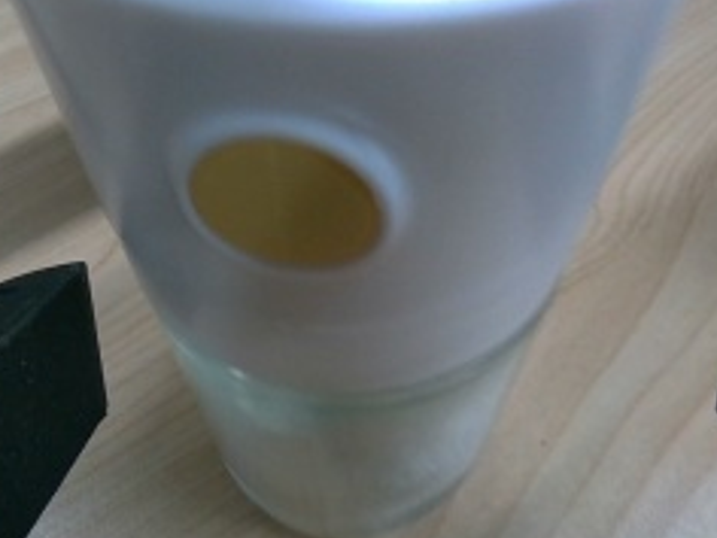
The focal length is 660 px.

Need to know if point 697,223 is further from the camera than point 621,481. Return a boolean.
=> true
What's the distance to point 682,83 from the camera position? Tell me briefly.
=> Point 682,83 sits about 169 mm away.
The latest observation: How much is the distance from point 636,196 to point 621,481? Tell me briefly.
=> Somewhere around 65 mm.
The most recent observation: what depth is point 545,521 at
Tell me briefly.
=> I'd estimate 103 mm.
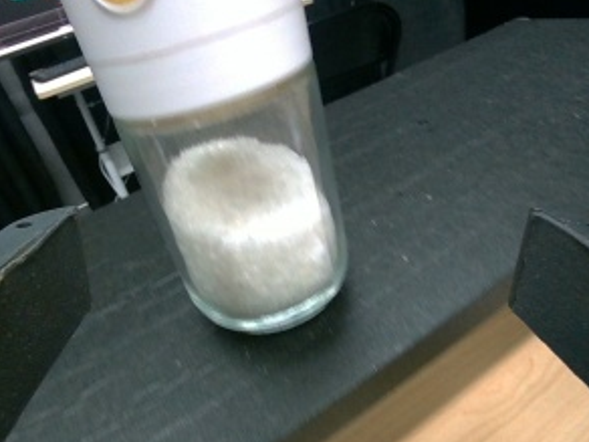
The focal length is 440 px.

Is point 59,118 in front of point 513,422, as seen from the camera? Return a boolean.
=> false
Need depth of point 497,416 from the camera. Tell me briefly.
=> The camera is 281 mm from point 497,416.
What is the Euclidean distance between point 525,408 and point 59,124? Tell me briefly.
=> approx 1953 mm
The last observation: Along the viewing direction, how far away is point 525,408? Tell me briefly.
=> Approximately 282 mm.
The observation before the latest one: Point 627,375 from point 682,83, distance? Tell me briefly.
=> 90 mm
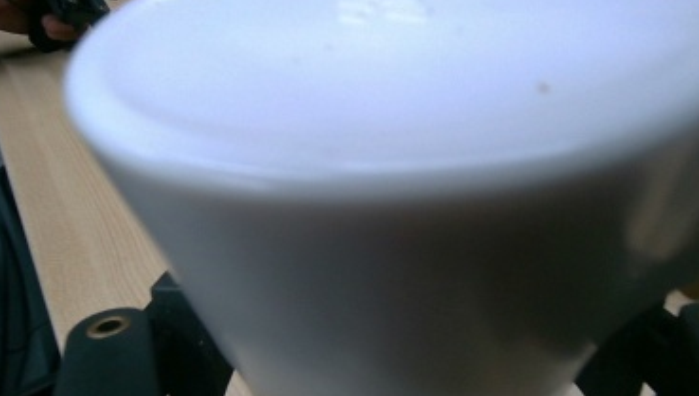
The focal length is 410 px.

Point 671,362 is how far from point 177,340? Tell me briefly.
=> The distance is about 81 mm.
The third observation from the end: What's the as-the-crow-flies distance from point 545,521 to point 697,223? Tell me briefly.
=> Close to 75 mm.
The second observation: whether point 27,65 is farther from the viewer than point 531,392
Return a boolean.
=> true
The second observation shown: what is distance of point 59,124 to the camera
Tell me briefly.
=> Looks like 1779 mm.
